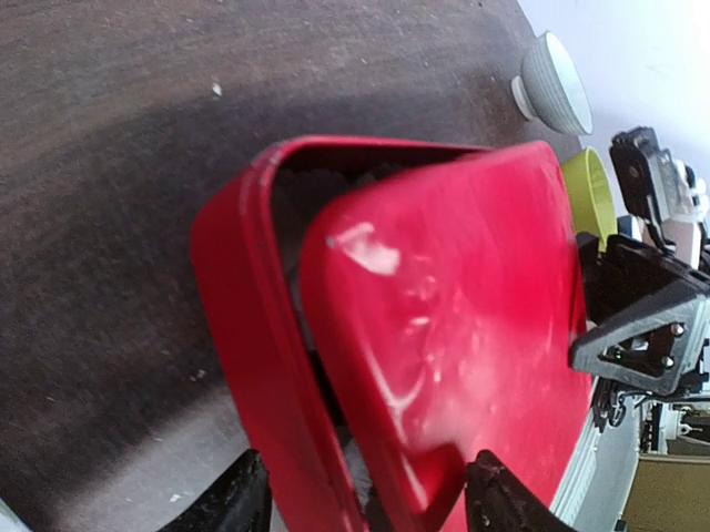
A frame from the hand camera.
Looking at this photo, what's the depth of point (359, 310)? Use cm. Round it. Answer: 8
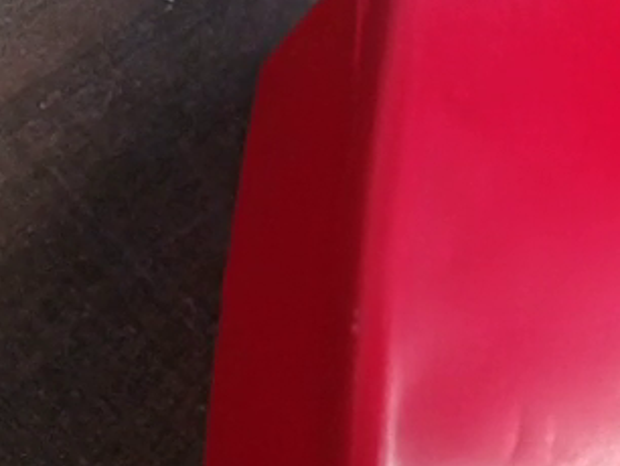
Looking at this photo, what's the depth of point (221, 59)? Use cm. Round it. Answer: 17
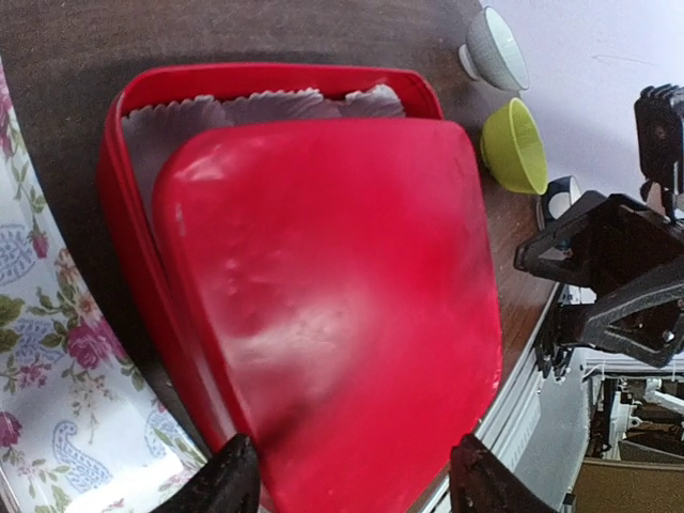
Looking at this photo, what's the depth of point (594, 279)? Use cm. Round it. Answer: 21
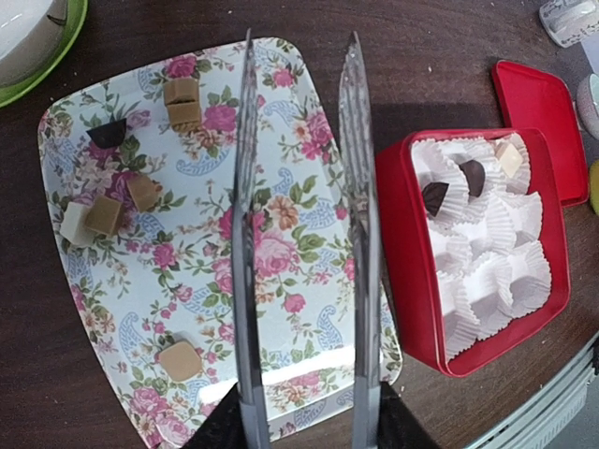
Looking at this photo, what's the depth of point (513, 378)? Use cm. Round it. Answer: 29
